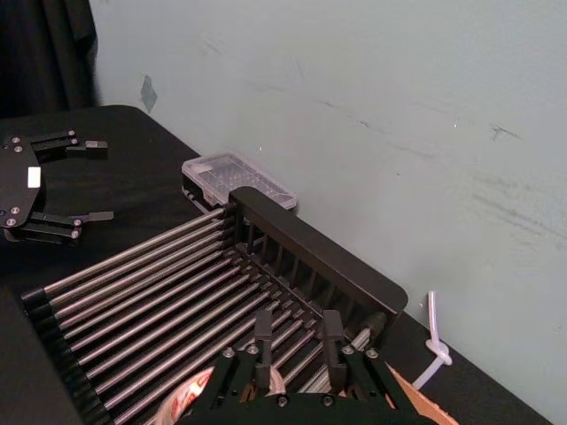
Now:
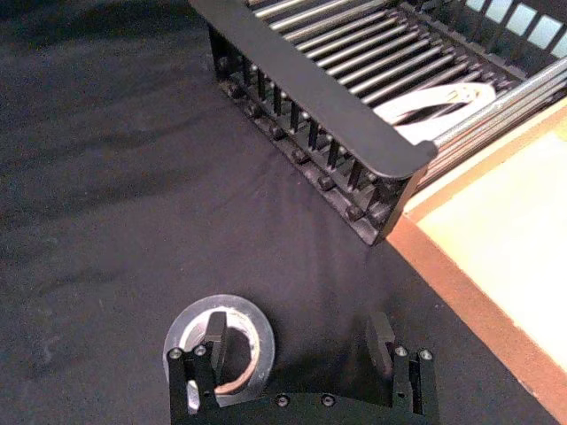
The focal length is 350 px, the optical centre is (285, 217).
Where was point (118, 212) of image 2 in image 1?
out of view
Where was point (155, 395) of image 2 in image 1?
out of view
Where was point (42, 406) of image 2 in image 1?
out of view
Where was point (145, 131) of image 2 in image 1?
out of view
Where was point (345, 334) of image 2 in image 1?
out of view
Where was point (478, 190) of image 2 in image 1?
out of view
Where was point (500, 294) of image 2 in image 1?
out of view
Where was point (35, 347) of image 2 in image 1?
out of view
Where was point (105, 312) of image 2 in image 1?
out of view
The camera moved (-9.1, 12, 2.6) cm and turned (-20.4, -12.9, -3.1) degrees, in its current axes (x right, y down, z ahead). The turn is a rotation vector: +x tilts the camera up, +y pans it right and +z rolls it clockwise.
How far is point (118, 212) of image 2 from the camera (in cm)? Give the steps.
In image 1: out of view, so can't triangulate
Depth by eye ≈ 26.0 cm
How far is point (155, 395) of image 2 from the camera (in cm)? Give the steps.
In image 1: out of view, so can't triangulate
Depth by eye ≈ 19.5 cm
